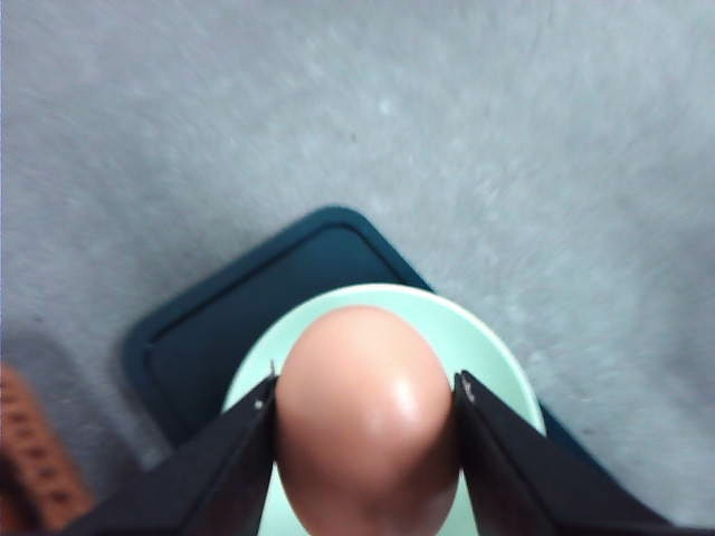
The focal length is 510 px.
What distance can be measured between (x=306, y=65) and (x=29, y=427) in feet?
1.005

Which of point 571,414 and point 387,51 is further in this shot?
point 387,51

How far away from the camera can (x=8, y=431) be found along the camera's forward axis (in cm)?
20.0

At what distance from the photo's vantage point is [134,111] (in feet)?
1.179

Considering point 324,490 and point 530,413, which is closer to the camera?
point 324,490

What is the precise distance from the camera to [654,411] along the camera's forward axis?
298 millimetres

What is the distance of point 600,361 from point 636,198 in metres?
0.132

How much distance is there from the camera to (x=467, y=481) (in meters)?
0.112

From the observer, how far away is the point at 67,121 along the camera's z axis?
350mm

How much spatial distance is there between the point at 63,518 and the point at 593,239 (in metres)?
0.330

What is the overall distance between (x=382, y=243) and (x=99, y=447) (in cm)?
18.9

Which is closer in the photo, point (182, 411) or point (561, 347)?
point (182, 411)

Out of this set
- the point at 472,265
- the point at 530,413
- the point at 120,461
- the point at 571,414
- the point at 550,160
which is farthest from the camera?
the point at 550,160

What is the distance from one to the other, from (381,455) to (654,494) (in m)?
0.252

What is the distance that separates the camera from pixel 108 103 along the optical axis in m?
0.360

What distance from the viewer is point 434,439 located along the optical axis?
0.101 meters

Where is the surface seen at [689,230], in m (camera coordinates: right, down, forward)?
(0.224, -0.026, 0.360)

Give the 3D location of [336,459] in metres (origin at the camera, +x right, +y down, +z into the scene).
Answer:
(-0.007, 0.036, 0.096)

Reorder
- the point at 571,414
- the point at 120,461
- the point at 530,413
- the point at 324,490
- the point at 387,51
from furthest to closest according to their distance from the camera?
the point at 387,51 → the point at 571,414 → the point at 120,461 → the point at 530,413 → the point at 324,490

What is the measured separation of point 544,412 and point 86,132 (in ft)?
1.129

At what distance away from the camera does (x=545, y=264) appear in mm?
335

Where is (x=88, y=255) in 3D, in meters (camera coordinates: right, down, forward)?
(-0.170, -0.007, 0.306)

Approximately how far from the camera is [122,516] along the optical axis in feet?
0.237
